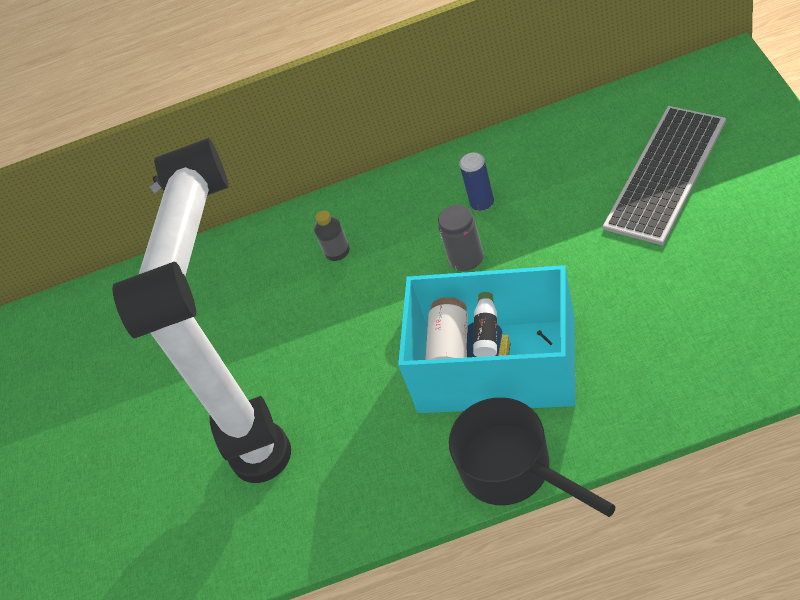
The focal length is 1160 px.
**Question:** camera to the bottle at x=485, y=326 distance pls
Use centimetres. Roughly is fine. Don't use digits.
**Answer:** two hundred twelve centimetres

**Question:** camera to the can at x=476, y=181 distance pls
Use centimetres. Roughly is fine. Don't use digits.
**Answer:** two hundred forty centimetres

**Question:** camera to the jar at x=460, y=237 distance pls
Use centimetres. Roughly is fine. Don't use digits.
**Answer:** two hundred thirty centimetres

